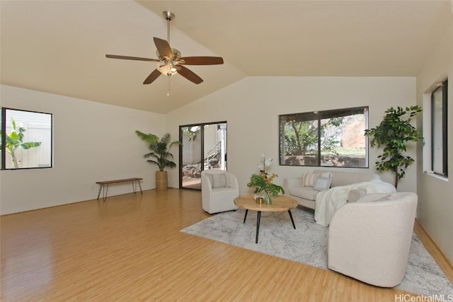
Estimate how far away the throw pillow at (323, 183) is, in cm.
421.9
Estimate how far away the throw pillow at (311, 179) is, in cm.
464.5
